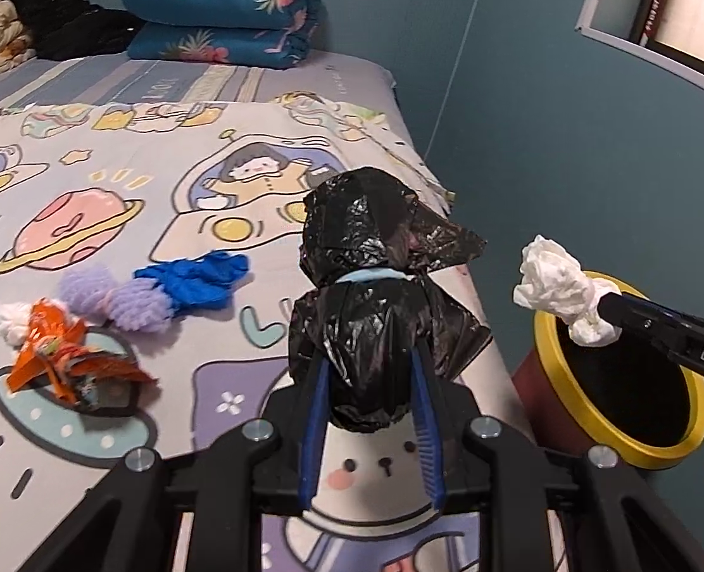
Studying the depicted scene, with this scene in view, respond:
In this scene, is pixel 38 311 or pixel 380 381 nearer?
pixel 380 381

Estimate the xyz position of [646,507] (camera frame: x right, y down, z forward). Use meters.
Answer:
(0.052, 0.042, 0.047)

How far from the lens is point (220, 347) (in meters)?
0.306

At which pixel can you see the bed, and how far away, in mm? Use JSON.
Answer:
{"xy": [128, 184], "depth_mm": 451}

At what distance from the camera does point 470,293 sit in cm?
46.1

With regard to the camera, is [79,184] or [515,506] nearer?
[515,506]

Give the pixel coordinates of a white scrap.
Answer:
[11,324]

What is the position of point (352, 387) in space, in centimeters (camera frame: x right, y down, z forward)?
(0.0, 3.0, 11.2)

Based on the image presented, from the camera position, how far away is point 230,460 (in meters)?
0.069

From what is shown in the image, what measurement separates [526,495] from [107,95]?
3.664ft

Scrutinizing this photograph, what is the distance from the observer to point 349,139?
61.9 cm

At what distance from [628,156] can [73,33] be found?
6.133 ft

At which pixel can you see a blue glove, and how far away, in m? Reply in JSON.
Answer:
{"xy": [194, 276], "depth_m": 0.328}

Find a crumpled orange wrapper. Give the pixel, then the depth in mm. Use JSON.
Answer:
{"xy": [64, 368], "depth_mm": 188}

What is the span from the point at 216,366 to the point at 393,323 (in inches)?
8.43

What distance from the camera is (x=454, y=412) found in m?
0.085

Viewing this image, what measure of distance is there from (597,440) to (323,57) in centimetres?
149.4

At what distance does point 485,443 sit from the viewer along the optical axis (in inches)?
2.79

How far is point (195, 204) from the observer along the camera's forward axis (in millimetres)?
437

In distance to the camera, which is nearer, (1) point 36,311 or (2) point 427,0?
(1) point 36,311

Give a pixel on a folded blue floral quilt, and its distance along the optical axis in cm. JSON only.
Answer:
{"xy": [223, 4], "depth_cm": 86.5}

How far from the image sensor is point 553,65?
0.814 metres
